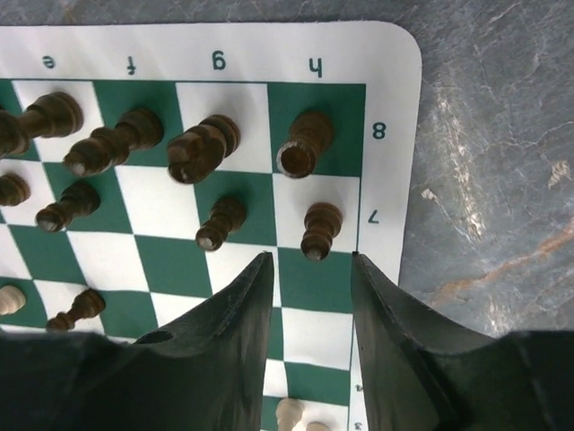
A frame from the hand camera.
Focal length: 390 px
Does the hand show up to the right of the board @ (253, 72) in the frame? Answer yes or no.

Yes.

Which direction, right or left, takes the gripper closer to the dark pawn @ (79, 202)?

left

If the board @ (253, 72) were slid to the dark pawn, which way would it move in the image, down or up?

down

